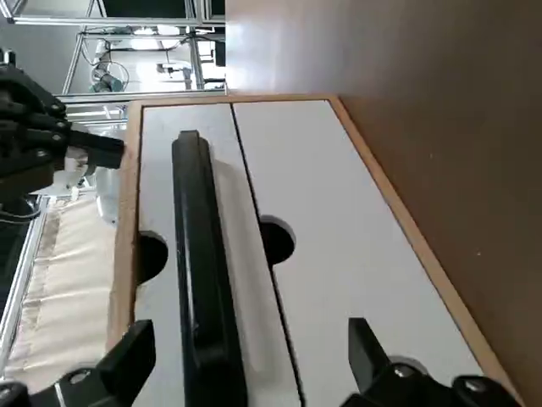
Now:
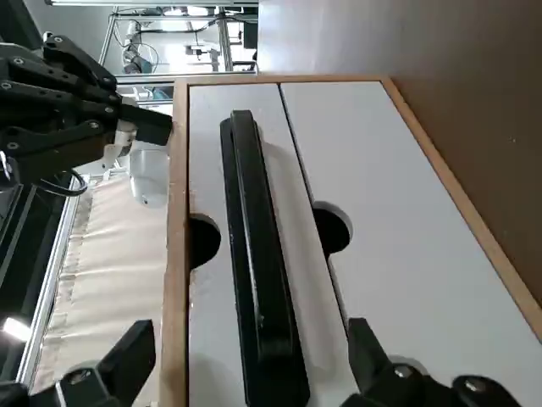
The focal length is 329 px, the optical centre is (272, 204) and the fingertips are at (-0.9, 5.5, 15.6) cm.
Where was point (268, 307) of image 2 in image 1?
[204, 315]
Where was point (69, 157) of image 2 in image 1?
[15, 186]
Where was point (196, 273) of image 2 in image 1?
[143, 289]
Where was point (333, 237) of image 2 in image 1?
[278, 249]
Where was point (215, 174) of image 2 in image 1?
[166, 192]
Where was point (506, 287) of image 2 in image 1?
[437, 290]
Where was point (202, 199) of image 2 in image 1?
[152, 217]
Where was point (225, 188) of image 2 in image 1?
[174, 205]
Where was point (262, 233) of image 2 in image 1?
[202, 247]
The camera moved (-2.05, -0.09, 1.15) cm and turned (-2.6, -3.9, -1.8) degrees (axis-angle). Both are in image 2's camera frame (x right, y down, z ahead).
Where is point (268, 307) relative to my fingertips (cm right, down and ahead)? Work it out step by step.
Match in image 1: (204, 315)
Lens distortion: small
Corrected for the turn = (204, 315) rotated by (2.6, 3.9, 1.8) degrees = (225, 296)
Parallax in x = 225 - 268 = -43 px
Pixels from centre = 225 - 272 = -47 px
Depth = (focal length · move right - pixels from centre · move ahead) / parallax = (329 · (-2.05) - (-47) · 1.15) / (-43) = (-674.45 - (-54.05)) / (-43) = -620.4 / (-43) = 14.4 cm
Right of the camera = (x - centre x) · depth / focal length = (268 - 272) · 14.4 / 329 = -0.2 cm
Down from the camera = (y - centre y) · depth / focal length = (307 - 204) · 14.4 / 329 = 4.5 cm
From the fingertips = (right, down, depth) - fingertips = (-0.2, 4.5, 14.4) - (-0.9, 5.5, 15.6) = (0.7, -1.0, -1.2) cm
Between the fingers? maybe
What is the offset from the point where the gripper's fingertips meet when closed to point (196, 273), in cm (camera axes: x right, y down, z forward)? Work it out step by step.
Match in image 1: (143, 289)
Lens distortion: small
Corrected for the turn = (143, 289) rotated by (2.6, 3.9, 1.8) degrees = (167, 268)
Parallax in x = 167 - 196 = -29 px
Pixels from centre = 167 - 272 = -105 px
Depth = (focal length · move right - pixels from centre · move ahead) / parallax = (329 · (-2.05) - (-105) · 1.15) / (-29) = (-674.45 - (-120.75)) / (-29) = -553.7 / (-29) = 19.1 cm
Right of the camera = (x - centre x) · depth / focal length = (196 - 272) · 19.1 / 329 = -4.4 cm
Down from the camera = (y - centre y) · depth / focal length = (273 - 204) · 19.1 / 329 = 4.0 cm
From the fingertips = (right, down, depth) - fingertips = (-4.4, 4.0, 19.1) - (-0.9, 5.5, 15.6) = (-3.5, -1.5, 3.5) cm
Between the fingers? no
